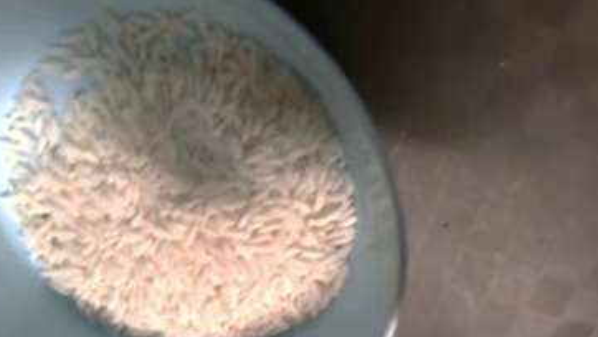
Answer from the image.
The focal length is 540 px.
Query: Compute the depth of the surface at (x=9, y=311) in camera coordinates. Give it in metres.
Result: Estimated at 0.146 m.
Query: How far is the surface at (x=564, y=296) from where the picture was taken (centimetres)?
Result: Approximately 15.3 cm.
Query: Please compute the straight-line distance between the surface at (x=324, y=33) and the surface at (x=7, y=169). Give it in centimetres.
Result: About 9.1 cm.
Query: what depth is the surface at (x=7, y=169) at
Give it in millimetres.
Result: Depth: 149 mm.
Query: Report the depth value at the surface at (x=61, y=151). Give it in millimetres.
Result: Maybe 144 mm.
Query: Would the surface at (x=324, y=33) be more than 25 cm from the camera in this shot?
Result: no
